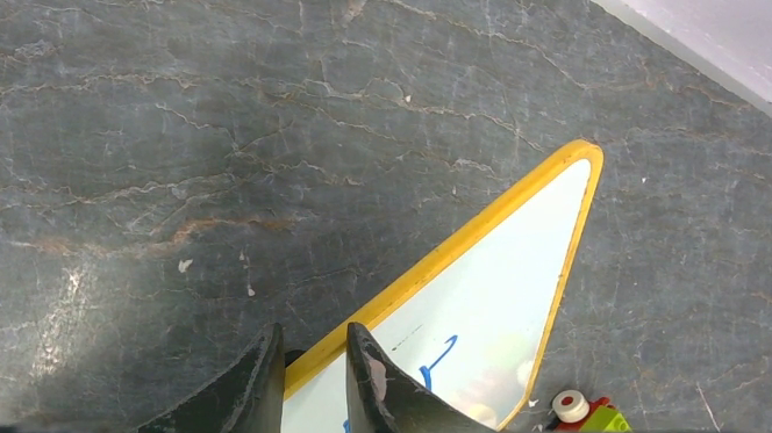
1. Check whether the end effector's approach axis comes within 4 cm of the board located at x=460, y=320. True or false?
False
